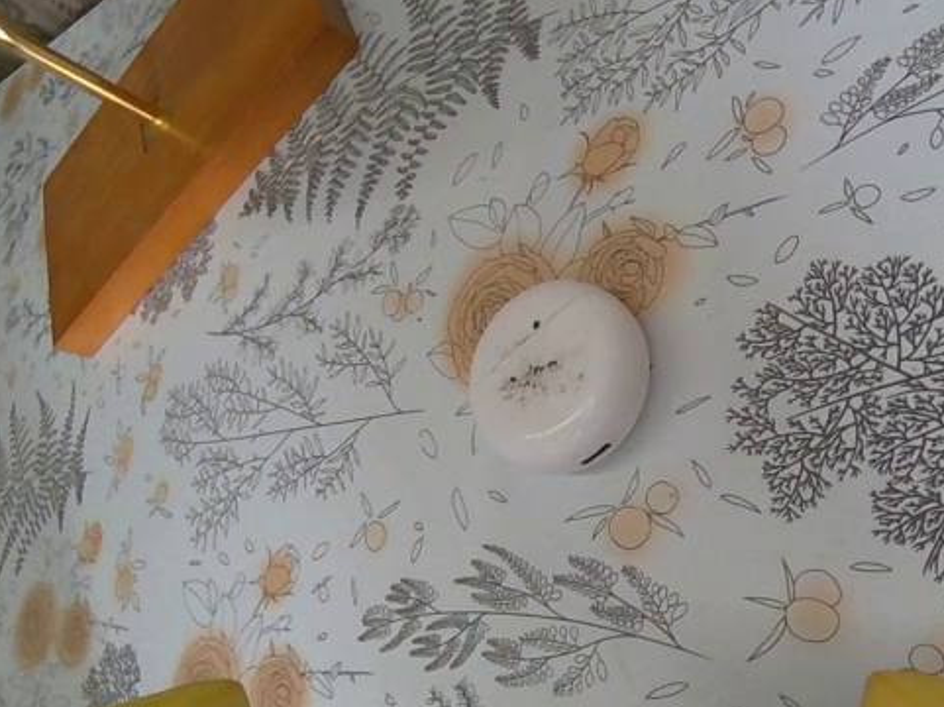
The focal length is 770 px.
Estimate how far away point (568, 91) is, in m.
0.231
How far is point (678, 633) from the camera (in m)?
0.175
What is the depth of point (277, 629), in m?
0.256
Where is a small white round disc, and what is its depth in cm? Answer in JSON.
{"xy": [562, 364], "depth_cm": 18.4}
